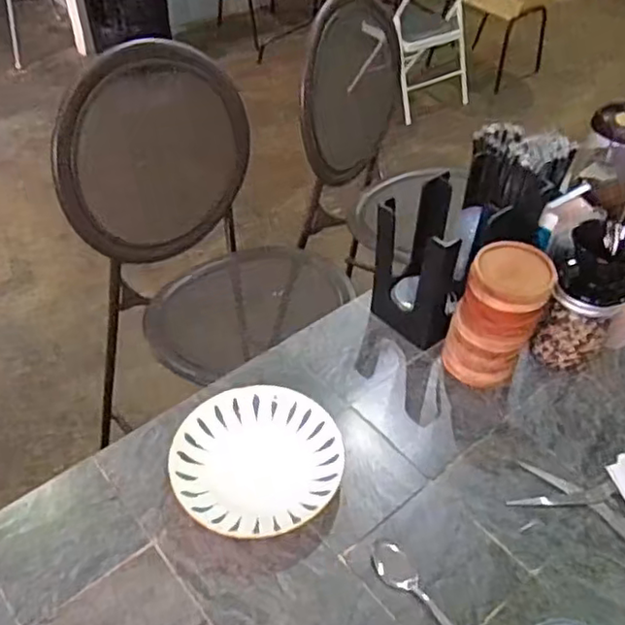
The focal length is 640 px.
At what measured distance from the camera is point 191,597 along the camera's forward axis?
2.218 ft

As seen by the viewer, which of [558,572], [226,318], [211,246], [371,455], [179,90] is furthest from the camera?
[211,246]

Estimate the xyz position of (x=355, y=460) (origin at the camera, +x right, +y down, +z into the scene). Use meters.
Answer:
(0.055, 0.188, 0.812)

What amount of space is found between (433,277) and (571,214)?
330 millimetres

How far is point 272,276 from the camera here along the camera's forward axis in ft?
5.854

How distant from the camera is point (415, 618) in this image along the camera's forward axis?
66.4cm

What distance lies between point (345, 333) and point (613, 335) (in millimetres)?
387

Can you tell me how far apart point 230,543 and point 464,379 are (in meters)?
0.386

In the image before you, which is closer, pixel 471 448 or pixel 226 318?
pixel 471 448

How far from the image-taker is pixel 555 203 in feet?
3.442

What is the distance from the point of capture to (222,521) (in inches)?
28.17

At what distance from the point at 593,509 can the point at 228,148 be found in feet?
3.177

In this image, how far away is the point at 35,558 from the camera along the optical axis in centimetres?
70.4

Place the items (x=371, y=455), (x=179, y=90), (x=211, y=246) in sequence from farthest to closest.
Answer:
1. (x=211, y=246)
2. (x=179, y=90)
3. (x=371, y=455)

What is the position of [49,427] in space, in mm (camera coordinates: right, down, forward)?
(-861, 377, 2091)

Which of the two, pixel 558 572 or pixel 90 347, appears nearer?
pixel 558 572

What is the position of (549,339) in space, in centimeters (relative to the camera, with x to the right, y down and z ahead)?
(33.5, 3.8, 89.9)

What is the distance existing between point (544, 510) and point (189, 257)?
170.5 cm

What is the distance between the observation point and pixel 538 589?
2.263 feet

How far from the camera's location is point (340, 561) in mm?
710

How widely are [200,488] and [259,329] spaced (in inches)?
45.02

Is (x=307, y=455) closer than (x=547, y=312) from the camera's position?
Yes

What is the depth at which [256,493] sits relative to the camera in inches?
29.36
